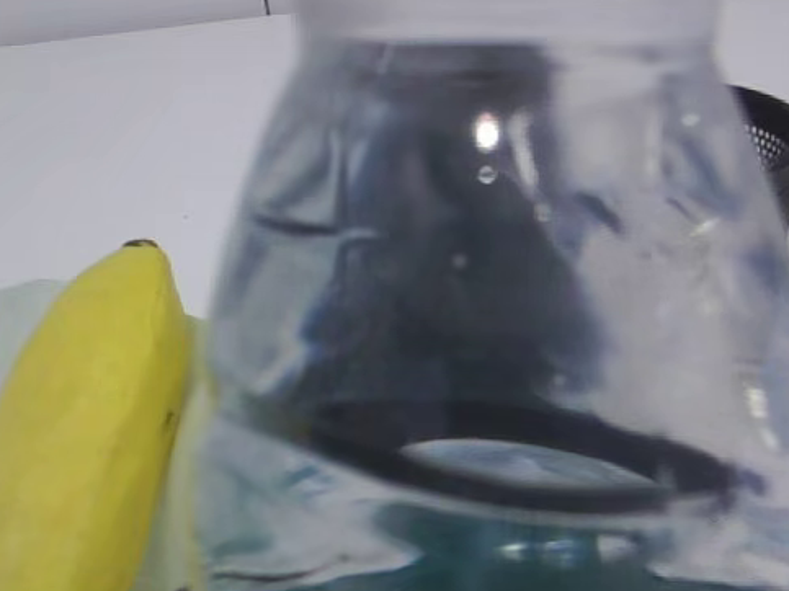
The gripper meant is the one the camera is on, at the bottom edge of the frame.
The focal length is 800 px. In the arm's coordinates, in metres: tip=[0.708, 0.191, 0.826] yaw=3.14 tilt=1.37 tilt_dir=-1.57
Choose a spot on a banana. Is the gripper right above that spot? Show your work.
Banana: at (71, 477)
Spot straight below the gripper: below the picture
Offset right in the picture: about -0.088 m
Offset up in the picture: about 0.041 m
Picture right, in the arm's axes = (cos(yaw), sin(yaw)) = (cos(3.14), sin(3.14)) = (-1.000, 0.002)
Picture up, in the arm's axes = (-sin(yaw), cos(yaw)) = (-0.002, -1.000)
Move = offset right * picture right + offset up * picture up = -0.088 * (-1.000, 0.002) + 0.041 * (-0.002, -1.000) = (0.088, -0.041) m
New position = tip + move = (0.708, 0.191) + (0.088, -0.041) = (0.796, 0.150) m
Length of the move = sqrt(0.088^2 + (-0.041)^2) = 0.097 m
Lined up (within 0.02 m)? 0.097 >= 0.02, so no
